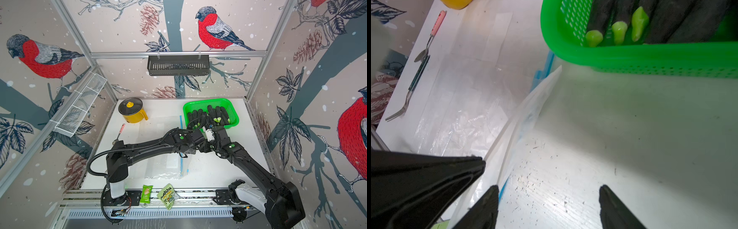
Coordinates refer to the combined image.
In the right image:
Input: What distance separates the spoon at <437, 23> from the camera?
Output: roughly 43.4cm
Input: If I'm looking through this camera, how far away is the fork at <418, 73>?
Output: roughly 42.0cm
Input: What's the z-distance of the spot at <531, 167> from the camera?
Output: roughly 23.3cm
